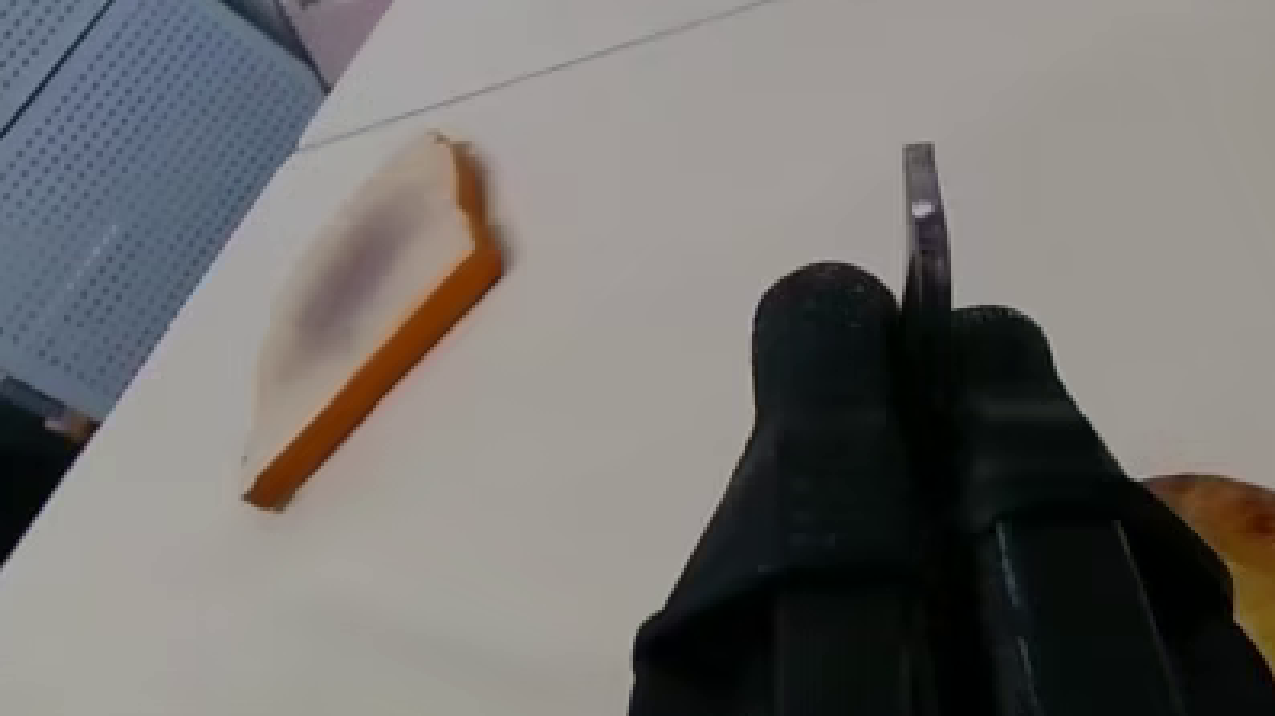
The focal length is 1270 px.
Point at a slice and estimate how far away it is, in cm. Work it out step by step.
Location: (403, 261)
Edges: (252, 421), (478, 180)
Apparent size = √((478 - 252)² + (421 - 180)²) = 330 px
Physical size ≈ 11.2 cm
Distance from the camera = focal length · physical size / apparent size = 1270 · 11.2 / 330 = 43.1 cm
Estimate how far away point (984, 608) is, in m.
0.064
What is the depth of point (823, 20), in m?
0.330
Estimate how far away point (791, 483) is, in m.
0.071
